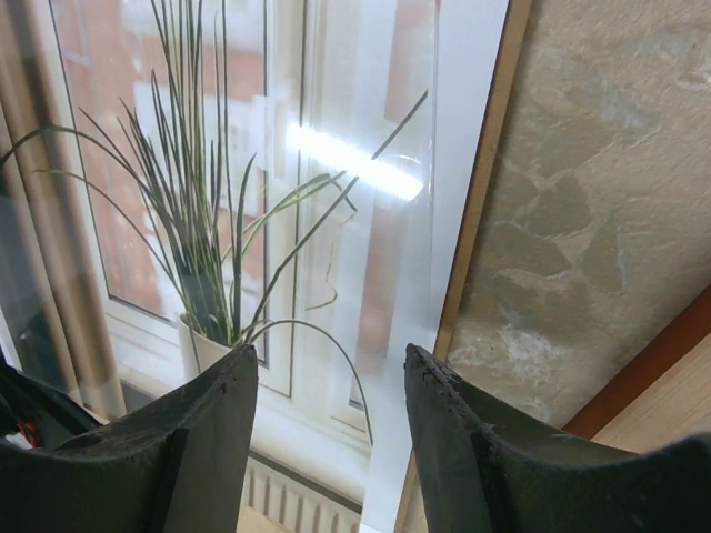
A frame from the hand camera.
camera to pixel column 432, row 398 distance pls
10.2 centimetres
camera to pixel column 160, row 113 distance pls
18.1 centimetres
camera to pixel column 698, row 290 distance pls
12.8 centimetres
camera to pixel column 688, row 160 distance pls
11.7 centimetres
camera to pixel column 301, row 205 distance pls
17.1 centimetres
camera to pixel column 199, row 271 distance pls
21.0 centimetres
